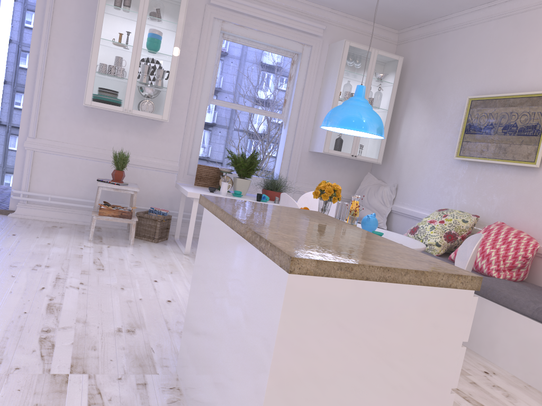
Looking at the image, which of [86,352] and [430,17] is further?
[430,17]

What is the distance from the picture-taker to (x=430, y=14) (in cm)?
516

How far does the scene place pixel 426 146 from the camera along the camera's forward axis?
5232 mm

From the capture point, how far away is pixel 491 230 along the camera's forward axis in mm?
3864

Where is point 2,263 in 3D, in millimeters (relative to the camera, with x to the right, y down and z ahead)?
(-1895, 424, 3311)

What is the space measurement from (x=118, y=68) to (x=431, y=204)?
138 inches

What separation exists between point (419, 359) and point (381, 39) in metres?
5.27

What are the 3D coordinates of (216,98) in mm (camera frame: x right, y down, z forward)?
(-641, -1223, 5493)

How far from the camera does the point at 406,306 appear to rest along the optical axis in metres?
1.36

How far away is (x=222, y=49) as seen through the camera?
5.43m

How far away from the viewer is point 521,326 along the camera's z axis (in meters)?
2.99

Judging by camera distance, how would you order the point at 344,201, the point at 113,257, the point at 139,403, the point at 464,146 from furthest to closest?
the point at 344,201
the point at 464,146
the point at 113,257
the point at 139,403

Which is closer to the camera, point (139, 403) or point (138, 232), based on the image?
point (139, 403)

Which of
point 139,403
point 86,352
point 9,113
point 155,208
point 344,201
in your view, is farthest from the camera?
point 9,113

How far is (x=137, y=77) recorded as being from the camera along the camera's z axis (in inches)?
183

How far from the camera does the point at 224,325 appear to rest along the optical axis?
1651 millimetres

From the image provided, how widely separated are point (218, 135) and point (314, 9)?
12.2 feet

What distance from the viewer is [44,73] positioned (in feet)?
15.4

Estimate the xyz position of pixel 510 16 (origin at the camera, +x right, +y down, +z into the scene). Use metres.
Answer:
(2.23, -1.74, 4.38)

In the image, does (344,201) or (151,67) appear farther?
(344,201)

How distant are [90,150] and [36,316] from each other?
2.77 m

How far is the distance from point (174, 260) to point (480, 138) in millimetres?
3067

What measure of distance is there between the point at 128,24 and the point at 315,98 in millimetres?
2313
